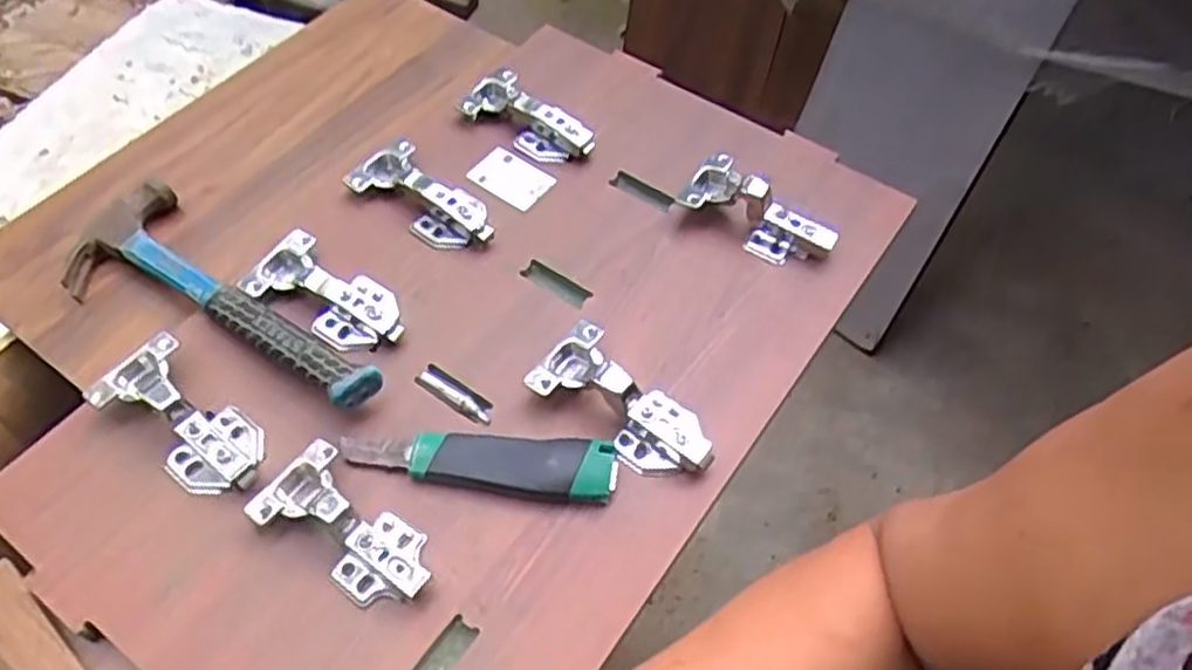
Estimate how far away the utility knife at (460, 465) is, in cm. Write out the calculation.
Edge pixels: (340, 441), (617, 475)
Physical size parallel to the image plane ≈ 16.7 cm
Apparent size = √((617 - 340)² + (475 - 441)²) = 279 px
Focal length ≈ 840 px
Depth = focal length × physical size / apparent size = 840 × 16.7 / 279 = 50.3 cm
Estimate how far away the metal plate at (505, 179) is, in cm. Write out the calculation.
Edge pixels: (481, 160), (542, 197)
Physical size parallel to the image plane ≈ 5.7 cm
Apparent size = √((542 - 481)² + (197 - 160)²) = 71 px
Depth = focal length × physical size / apparent size = 840 × 5.7 / 71 = 67.4 cm
